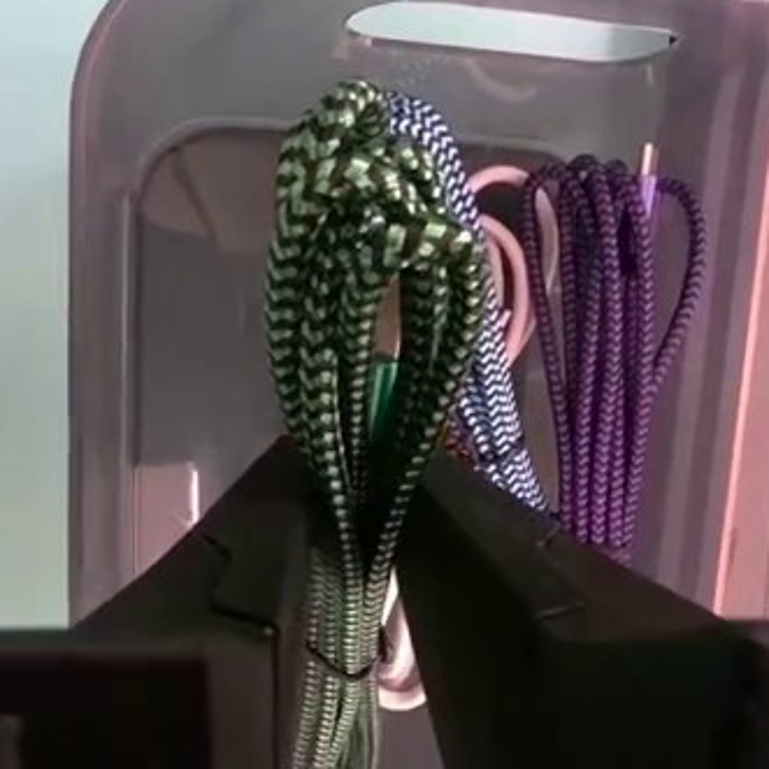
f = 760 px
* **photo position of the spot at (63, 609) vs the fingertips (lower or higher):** lower
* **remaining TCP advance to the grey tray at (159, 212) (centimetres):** 7
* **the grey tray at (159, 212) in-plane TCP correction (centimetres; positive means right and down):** (-4, -2)
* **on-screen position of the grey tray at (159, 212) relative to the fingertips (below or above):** above
